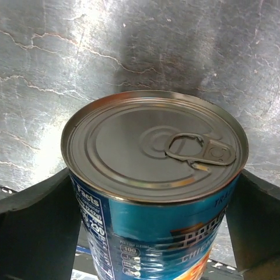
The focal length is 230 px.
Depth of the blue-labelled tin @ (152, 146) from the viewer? 4.0 inches
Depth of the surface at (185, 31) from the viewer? 4.7 inches
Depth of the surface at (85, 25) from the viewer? 4.9 inches
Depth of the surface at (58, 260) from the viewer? 4.0 inches
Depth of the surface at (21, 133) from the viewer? 7.0 inches
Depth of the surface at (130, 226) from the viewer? 3.5 inches
